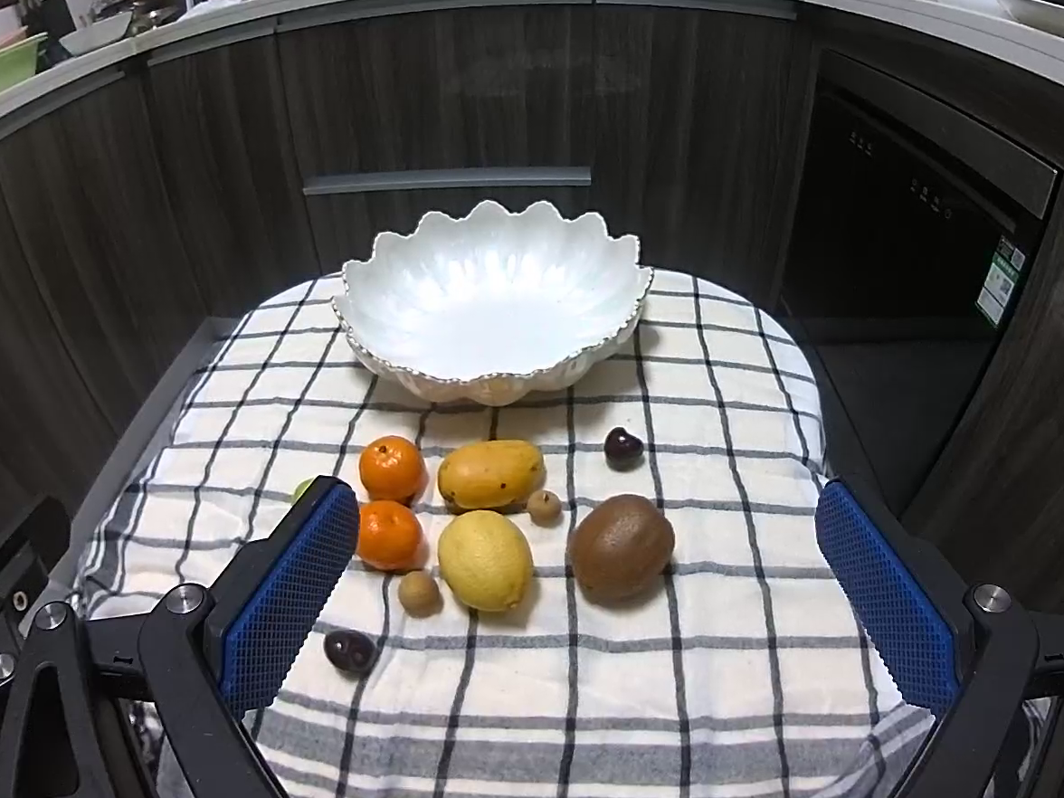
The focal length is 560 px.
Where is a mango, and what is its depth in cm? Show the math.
Location: (490, 473)
Edge pixels: (437, 475), (546, 475)
Span in the image = 546 − 437 = 109 px
Real span ≈ 7.5 cm
Distance = focal length × real span ÷ span in the image = 560 × 7.5 ÷ 109 = 38.5 cm
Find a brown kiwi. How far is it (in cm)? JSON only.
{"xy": [622, 545], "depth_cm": 29.7}
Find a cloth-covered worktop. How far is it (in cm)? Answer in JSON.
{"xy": [669, 688], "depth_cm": 26.0}
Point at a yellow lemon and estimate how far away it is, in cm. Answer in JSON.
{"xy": [486, 560], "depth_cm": 28.3}
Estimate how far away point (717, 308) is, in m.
0.566
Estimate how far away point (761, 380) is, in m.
0.477
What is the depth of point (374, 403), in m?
0.451
